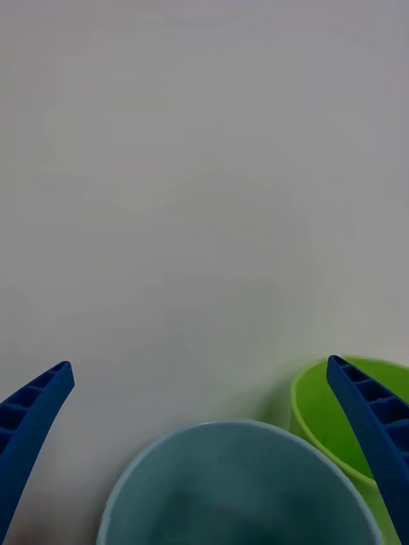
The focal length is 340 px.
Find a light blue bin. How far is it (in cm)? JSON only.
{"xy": [225, 483], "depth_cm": 27.6}
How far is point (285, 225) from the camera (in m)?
0.29
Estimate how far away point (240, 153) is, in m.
0.26
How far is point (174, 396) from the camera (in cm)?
26.4
